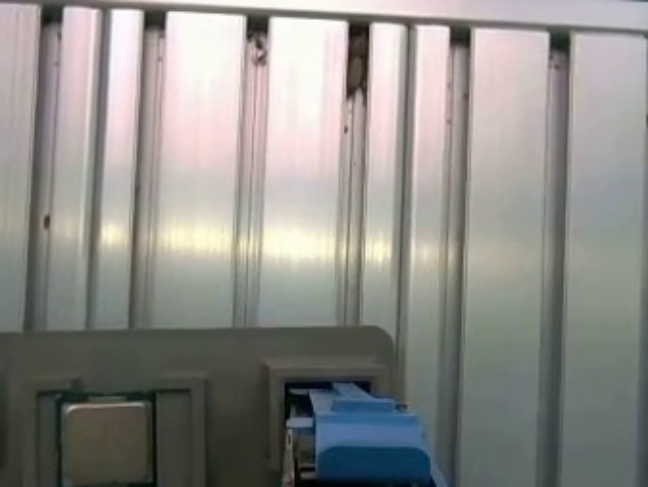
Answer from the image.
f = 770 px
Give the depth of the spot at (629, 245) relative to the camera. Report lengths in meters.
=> 0.307
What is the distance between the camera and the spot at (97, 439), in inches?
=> 10.4
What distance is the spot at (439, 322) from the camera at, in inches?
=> 11.7
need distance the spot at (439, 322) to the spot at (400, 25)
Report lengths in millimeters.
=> 118
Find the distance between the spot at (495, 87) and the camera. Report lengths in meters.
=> 0.312
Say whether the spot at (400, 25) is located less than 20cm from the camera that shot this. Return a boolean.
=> False
